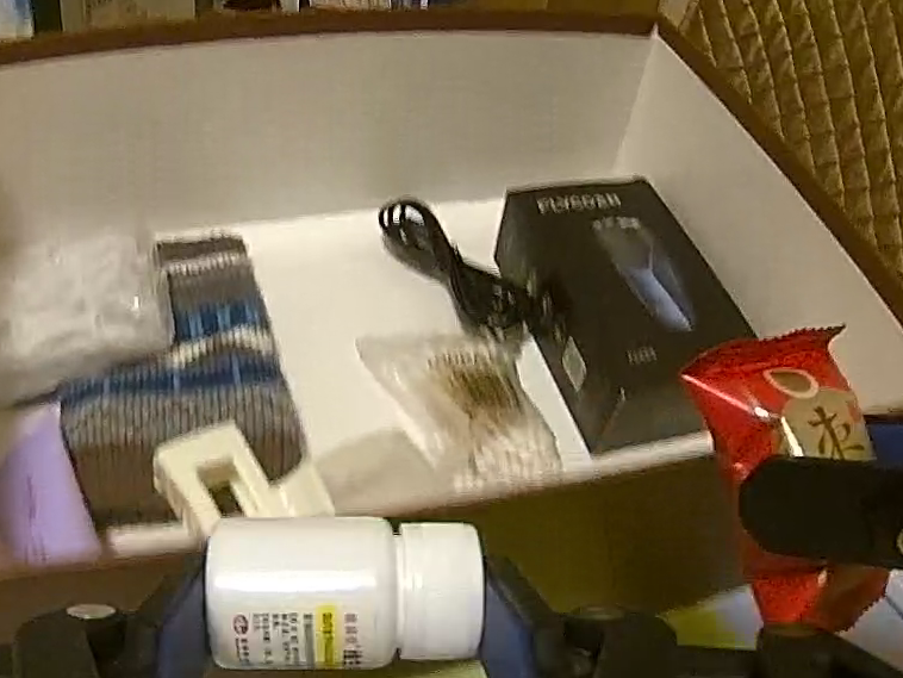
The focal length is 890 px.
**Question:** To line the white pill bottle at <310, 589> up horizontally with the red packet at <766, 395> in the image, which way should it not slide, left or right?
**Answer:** Left.

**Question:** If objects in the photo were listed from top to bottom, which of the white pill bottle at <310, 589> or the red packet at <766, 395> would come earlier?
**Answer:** The red packet.

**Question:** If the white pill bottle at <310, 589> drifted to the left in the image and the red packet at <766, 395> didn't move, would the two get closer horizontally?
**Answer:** No.

